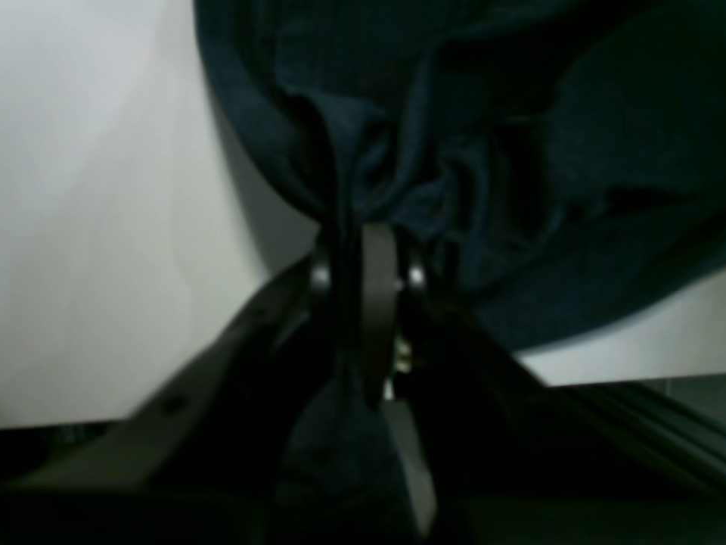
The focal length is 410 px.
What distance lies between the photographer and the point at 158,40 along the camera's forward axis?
0.463ft

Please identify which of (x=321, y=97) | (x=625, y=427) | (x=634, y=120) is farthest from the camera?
(x=625, y=427)

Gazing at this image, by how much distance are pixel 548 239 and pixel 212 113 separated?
0.434 feet

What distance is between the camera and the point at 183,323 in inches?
6.07

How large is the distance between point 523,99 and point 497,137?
18mm

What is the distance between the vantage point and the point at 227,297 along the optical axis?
0.155 m

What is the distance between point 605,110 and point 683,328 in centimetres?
10.4

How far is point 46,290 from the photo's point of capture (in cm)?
14.7

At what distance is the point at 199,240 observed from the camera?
0.151 m

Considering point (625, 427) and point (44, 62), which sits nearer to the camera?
point (44, 62)

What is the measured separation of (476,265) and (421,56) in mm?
76

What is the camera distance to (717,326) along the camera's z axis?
0.186 m

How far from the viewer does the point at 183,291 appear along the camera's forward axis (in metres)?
0.153

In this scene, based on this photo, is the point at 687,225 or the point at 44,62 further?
the point at 687,225

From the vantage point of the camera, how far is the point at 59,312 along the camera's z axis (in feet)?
0.488

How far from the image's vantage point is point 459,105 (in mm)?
149

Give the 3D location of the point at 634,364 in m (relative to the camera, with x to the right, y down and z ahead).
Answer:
(0.122, 0.041, 0.184)

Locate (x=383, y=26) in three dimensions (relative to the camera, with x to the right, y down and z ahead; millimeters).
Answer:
(7, -84, 141)

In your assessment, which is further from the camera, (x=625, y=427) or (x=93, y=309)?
(x=625, y=427)

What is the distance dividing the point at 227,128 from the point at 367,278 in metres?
0.088

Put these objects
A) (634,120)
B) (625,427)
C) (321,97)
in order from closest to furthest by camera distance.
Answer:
1. (321,97)
2. (634,120)
3. (625,427)

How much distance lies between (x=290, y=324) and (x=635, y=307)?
0.504ft

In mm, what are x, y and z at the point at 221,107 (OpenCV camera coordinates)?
(-50, -58, 145)
